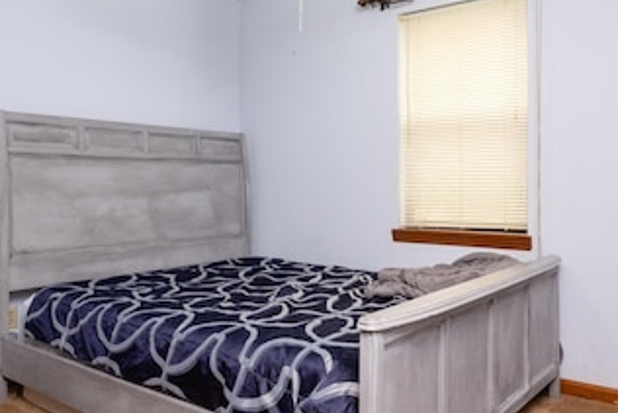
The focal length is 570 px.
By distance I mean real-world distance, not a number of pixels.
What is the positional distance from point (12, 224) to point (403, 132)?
2.17 m

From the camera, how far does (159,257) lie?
11.5 ft

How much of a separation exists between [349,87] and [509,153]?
3.77ft

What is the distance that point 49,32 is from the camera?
326cm

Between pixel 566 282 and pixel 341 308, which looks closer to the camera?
pixel 341 308

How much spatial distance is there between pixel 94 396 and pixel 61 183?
1215 mm

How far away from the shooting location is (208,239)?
378 centimetres

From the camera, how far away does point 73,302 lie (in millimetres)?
2699

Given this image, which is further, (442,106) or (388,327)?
(442,106)

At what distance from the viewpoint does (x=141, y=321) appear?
2322 millimetres

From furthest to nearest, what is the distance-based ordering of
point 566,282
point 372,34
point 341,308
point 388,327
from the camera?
point 372,34 > point 566,282 > point 341,308 > point 388,327

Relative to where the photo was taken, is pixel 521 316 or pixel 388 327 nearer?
pixel 388 327

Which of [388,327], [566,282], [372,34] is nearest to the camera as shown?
[388,327]

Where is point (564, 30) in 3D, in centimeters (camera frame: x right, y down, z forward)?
(130, -90, 277)

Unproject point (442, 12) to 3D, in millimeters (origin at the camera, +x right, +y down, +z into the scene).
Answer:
(784, -1128, 3200)

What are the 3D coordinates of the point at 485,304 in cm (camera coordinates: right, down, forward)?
(69, 37, 216)

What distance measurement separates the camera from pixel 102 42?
137 inches

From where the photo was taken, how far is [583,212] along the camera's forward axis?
2.76 metres

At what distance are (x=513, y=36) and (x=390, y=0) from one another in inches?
31.8

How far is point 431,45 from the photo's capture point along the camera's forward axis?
3.26 metres

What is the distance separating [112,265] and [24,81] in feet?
3.66

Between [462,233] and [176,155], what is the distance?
1849mm

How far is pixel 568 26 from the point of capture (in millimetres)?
2759
